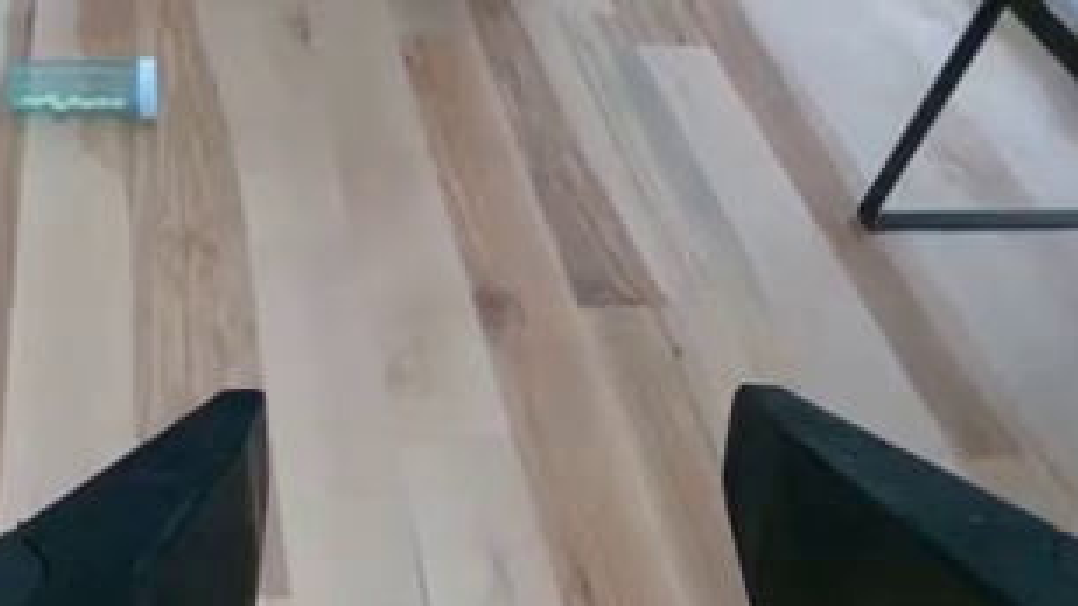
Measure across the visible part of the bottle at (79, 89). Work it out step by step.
Real span ≈ 7.0 cm
Opposite edges: (8, 89), (159, 89)
Apparent span = 159 − 8 = 151 px
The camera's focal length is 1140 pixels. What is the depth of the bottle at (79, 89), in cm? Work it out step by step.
Distance from the camera = focal length × real span / apparent span = 1140 × 7.0 / 151 = 52.8 cm
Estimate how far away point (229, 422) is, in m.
0.095
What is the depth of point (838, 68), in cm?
62.3
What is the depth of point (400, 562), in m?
0.370
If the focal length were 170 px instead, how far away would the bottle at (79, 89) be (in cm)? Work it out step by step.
Distance from the camera = focal length × real span / apparent span = 170 × 7.0 / 151 = 7.9 cm
